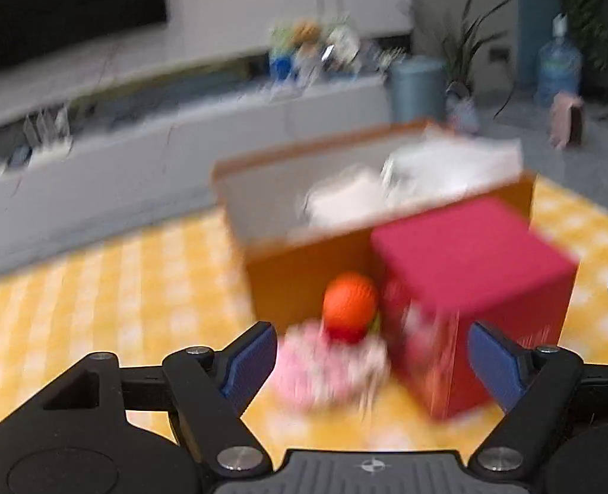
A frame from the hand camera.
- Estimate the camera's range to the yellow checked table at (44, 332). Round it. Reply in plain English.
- As far as I can tell, the yellow checked table at (44, 332) is 48 cm from the camera.
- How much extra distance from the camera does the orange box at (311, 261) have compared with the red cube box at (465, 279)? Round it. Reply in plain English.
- Depth-wise, the orange box at (311, 261) exceeds the red cube box at (465, 279) by 8 cm.
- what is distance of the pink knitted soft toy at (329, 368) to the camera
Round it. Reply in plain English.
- The z-distance from the camera to the pink knitted soft toy at (329, 368) is 35 cm.
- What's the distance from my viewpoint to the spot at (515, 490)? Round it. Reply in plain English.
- The depth of the spot at (515, 490) is 5 cm.
